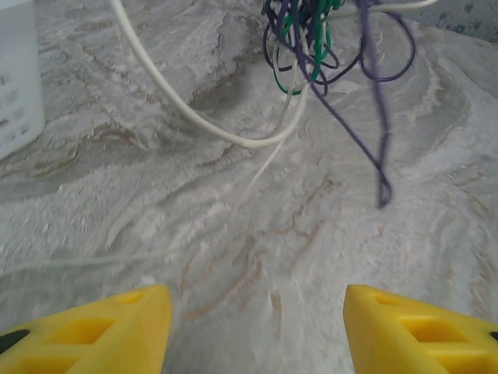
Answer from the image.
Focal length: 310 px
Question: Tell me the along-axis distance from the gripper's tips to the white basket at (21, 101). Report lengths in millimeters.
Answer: 115 mm

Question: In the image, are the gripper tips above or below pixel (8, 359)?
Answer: above

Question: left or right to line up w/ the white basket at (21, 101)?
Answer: left

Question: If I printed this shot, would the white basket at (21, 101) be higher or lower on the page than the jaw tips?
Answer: higher

